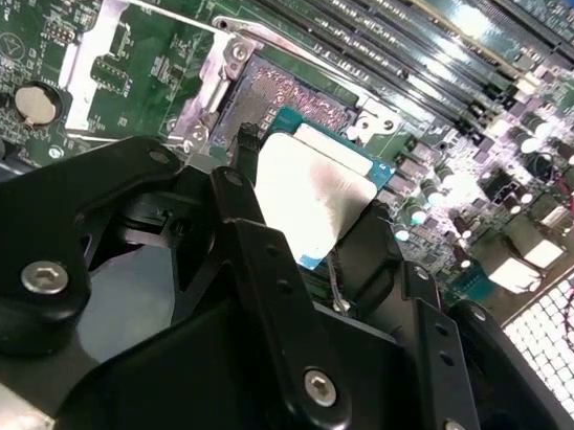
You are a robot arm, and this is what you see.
Which one is deeper in the image, point (x=176, y=73) or point (x=103, y=394)?
1: point (x=103, y=394)
2: point (x=176, y=73)
-> 2
